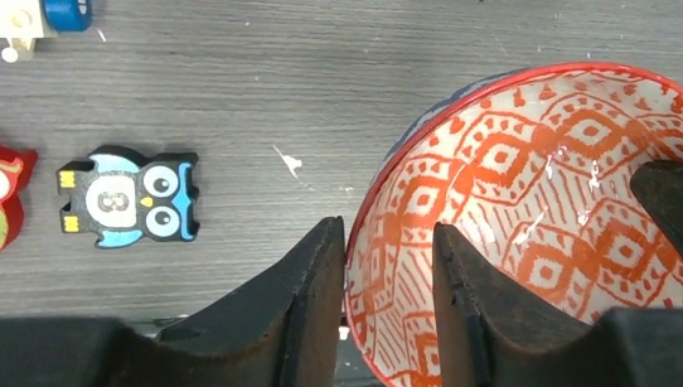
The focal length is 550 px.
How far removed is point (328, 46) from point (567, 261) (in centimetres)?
18.4

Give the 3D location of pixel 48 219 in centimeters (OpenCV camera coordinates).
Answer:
(-16.4, 1.4, 32.4)

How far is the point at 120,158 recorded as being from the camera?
0.300m

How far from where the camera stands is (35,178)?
0.317 m

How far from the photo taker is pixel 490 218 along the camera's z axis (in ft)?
0.631

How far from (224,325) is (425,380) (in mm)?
108

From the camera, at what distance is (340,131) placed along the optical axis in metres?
0.325

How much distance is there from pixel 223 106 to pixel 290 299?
0.241m

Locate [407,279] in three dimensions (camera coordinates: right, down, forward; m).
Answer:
(0.023, 0.029, 0.185)

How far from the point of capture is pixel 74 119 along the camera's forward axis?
30.9 centimetres

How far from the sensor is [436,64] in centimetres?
31.9

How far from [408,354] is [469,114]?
0.254ft

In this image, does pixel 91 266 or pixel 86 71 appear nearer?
pixel 86 71

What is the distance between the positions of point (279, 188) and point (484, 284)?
0.246 m

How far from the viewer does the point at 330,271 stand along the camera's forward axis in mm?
116

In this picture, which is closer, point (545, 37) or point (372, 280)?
point (372, 280)

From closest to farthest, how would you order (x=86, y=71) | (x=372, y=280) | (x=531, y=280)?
(x=372, y=280)
(x=531, y=280)
(x=86, y=71)

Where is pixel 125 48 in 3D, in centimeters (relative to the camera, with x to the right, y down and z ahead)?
(-11.5, -7.8, 30.0)

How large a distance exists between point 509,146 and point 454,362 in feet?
0.354

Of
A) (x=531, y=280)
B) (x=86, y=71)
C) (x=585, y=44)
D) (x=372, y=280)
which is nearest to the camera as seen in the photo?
(x=372, y=280)

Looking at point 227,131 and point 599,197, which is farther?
point 227,131

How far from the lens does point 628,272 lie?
0.180 m

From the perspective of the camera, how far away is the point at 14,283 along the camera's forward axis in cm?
33.3
